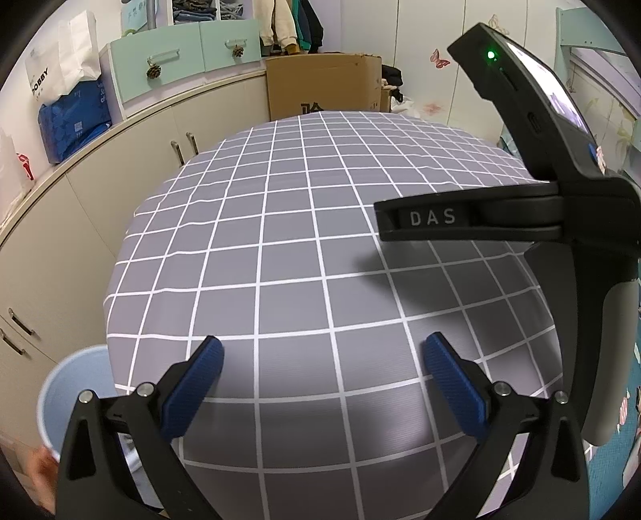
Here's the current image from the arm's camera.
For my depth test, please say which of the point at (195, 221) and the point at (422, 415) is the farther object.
Of the point at (195, 221) and the point at (422, 415), the more distant from the viewpoint is the point at (195, 221).
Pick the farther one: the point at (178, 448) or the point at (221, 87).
Comparing the point at (178, 448) with the point at (221, 87), the object at greater depth is the point at (221, 87).
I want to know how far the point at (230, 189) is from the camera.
The point at (230, 189) sits 20.5 cm from the camera.
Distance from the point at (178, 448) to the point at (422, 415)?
As the crow flies, the point at (422, 415) to the point at (178, 448) is 10.8 cm.
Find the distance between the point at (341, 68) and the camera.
By my estimate, the point at (341, 68) is 70.7 cm from the camera.
